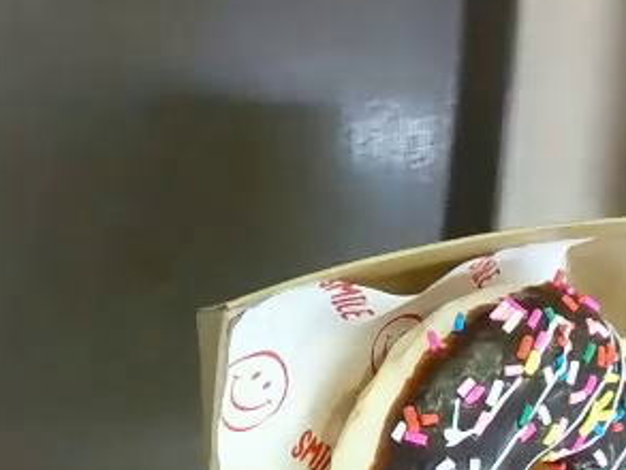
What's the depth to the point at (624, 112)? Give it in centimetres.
36.7 centimetres or so.
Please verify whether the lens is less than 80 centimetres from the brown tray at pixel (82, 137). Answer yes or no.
yes
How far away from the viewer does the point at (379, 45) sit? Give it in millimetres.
That's 339 millimetres.
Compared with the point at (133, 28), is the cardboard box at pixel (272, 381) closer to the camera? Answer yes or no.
yes
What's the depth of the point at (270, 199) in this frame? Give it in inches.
Close to 13.6 inches.
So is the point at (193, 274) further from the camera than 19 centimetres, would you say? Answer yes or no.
yes
